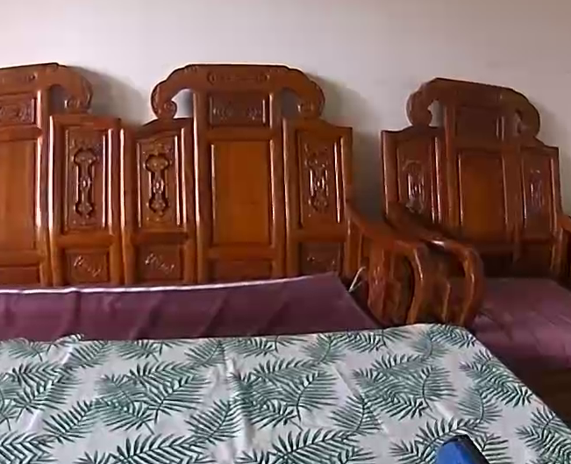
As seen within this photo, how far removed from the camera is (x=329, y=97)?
1.686 m

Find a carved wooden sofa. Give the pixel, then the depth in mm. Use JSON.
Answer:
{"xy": [80, 215], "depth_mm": 1525}

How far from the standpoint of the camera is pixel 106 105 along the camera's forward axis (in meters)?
1.570

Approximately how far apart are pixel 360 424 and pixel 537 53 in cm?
162.3

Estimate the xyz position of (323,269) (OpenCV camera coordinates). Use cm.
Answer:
(11.7, 11.5, 165.9)

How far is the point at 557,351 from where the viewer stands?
1.197 meters

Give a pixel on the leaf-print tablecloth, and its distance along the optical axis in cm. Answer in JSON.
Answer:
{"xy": [308, 417], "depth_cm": 74.1}

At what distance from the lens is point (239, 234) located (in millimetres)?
1609

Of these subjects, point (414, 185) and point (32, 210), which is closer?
point (32, 210)

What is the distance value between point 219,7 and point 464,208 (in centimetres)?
100.8

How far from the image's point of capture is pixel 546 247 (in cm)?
177.6

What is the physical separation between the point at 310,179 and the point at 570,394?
0.970m

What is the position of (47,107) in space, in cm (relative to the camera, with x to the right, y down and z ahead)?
(-70.4, -39.3, 149.3)

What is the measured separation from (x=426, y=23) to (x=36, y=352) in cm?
153.2

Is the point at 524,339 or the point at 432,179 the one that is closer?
the point at 524,339

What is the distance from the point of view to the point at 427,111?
1713mm

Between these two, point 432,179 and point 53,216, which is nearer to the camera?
point 53,216

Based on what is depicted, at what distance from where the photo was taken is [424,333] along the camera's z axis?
1036 mm

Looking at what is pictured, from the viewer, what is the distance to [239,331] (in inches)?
48.67
